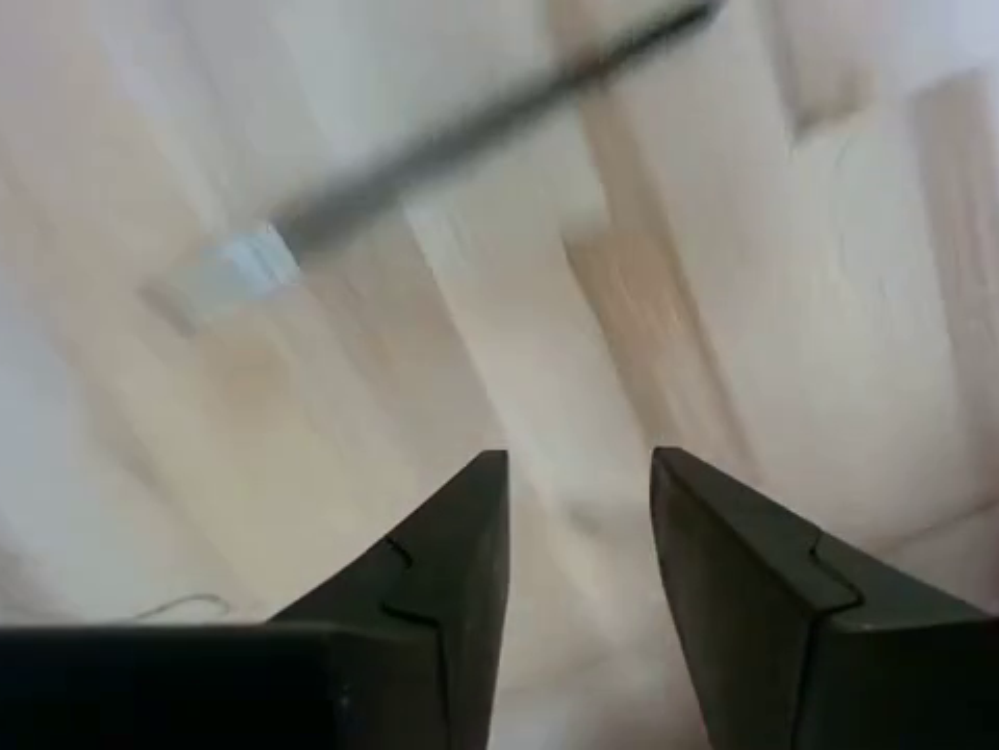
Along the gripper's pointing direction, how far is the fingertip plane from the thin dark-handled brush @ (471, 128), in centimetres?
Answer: Still 6.2cm.
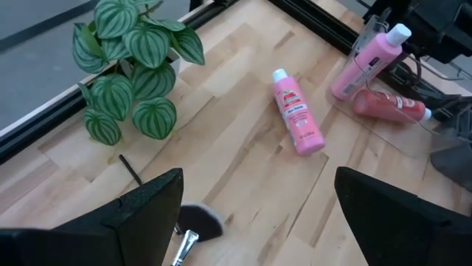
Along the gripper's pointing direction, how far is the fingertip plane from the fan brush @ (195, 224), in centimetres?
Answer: Still 16.1cm.
